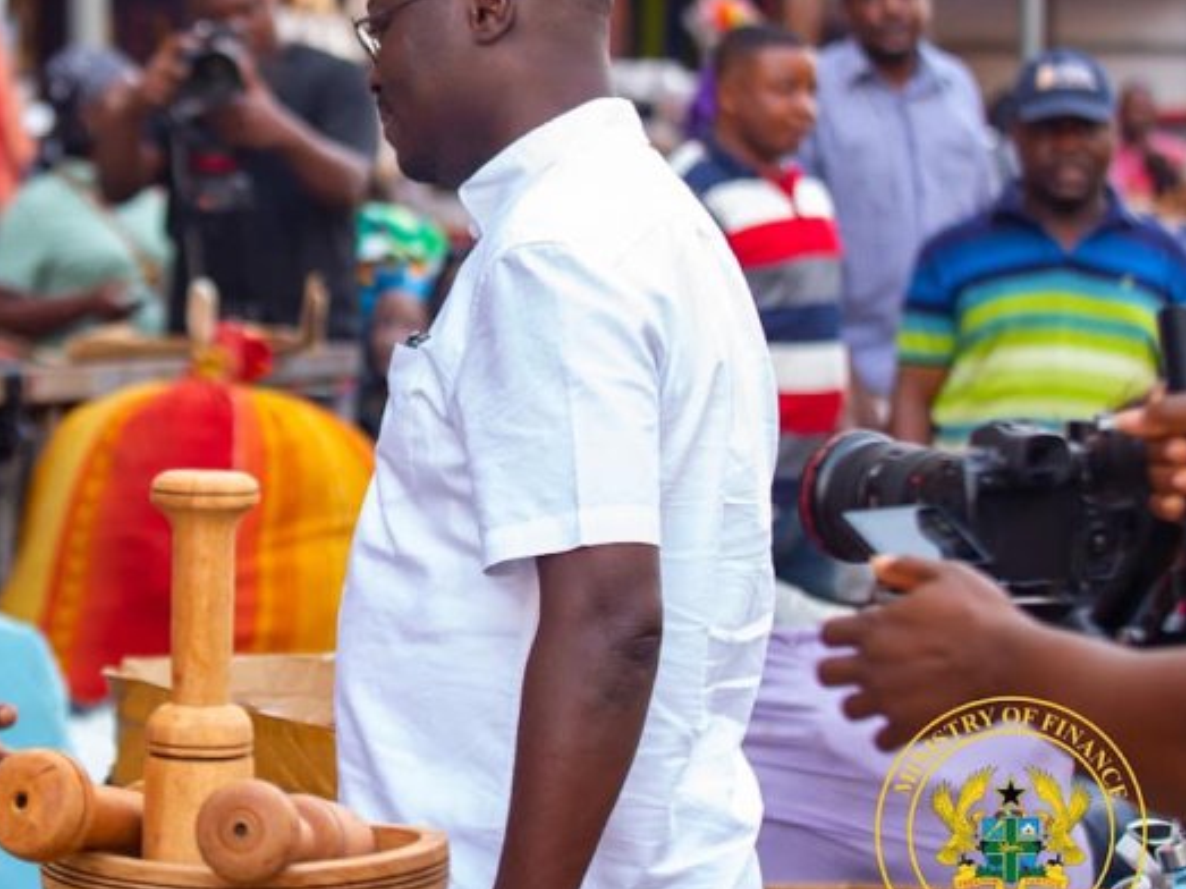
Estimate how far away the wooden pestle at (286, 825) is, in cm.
208.6
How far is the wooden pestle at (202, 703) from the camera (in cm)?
227.3
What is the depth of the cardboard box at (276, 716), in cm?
328.7
